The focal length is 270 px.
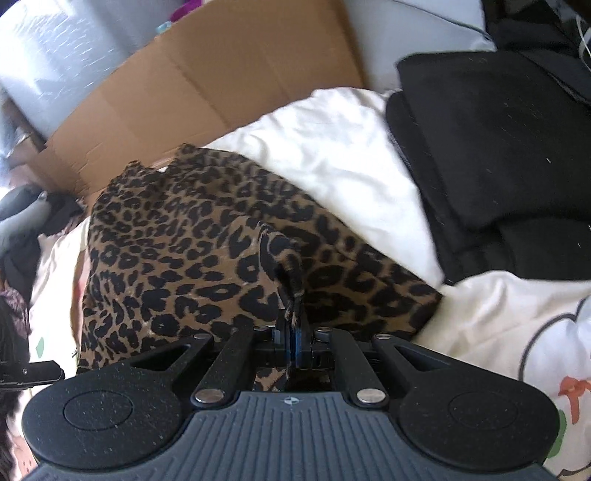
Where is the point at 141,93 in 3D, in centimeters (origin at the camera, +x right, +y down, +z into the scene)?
(-29.4, -29.9, 40.2)

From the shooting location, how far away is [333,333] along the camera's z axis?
100 mm

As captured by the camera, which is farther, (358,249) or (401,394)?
(358,249)

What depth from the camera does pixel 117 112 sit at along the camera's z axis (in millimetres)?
443

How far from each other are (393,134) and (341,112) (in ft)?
0.300

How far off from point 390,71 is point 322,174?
0.773 ft

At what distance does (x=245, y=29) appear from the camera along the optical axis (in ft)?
0.962

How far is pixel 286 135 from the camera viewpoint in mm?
337

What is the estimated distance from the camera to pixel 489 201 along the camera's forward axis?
0.494 feet

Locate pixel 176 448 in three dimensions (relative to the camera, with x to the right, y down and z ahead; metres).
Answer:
(-0.023, 0.039, 0.038)

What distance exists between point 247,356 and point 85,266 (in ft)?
1.585

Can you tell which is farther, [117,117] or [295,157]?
[117,117]

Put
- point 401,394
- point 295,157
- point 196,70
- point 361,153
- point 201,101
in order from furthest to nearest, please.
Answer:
point 201,101 > point 196,70 > point 295,157 > point 361,153 > point 401,394

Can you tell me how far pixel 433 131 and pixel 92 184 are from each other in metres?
0.876

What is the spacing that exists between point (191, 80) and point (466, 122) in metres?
0.418

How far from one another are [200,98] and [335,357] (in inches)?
18.86

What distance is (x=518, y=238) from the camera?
0.136 metres

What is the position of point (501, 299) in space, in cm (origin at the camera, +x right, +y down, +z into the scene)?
(13.9, 3.4, 13.8)

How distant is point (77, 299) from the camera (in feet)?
1.145

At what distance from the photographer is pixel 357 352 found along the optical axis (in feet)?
0.267

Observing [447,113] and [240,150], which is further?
[240,150]

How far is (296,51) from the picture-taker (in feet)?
1.069

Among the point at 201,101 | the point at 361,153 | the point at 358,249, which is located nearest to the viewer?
the point at 358,249
